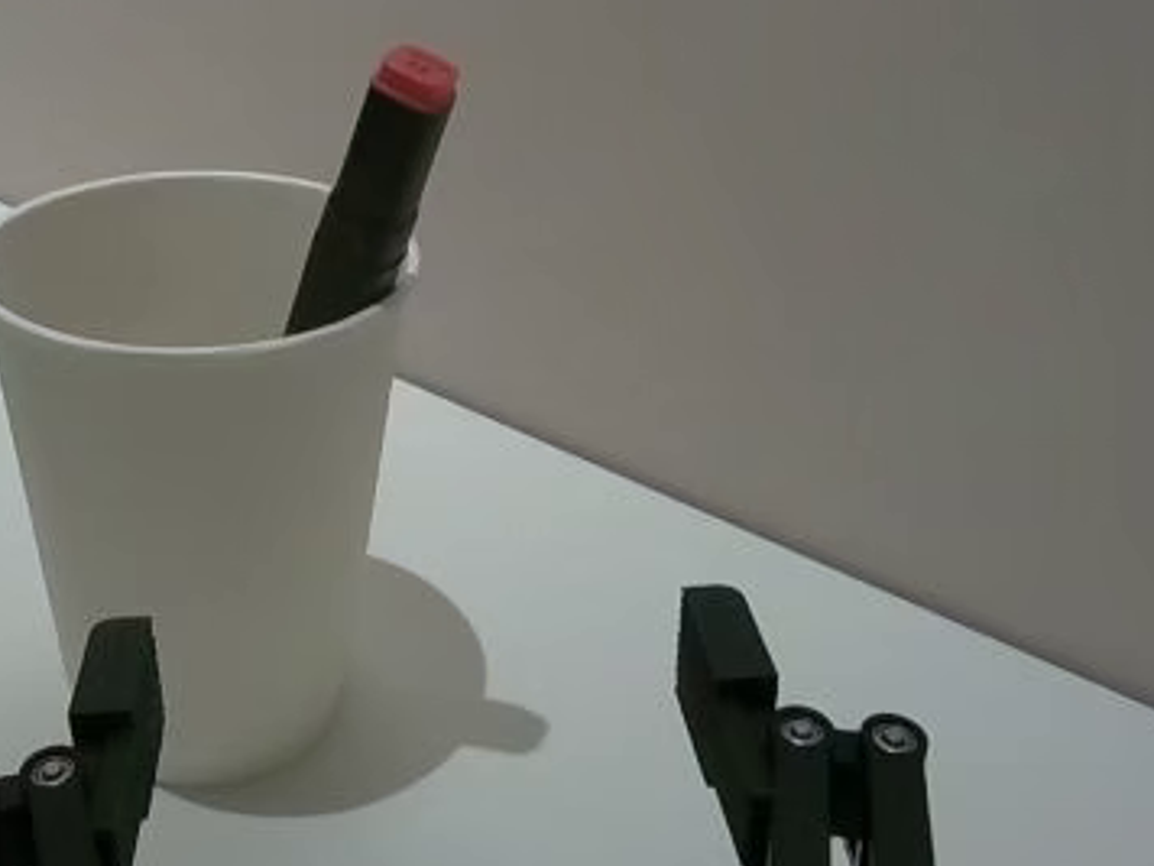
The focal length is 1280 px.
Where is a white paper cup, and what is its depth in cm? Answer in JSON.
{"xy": [196, 449], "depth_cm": 22.5}
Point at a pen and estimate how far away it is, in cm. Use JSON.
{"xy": [371, 212], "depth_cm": 22.2}
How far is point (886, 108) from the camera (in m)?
0.29
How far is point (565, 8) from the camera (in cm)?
33.9
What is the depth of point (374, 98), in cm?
21.4
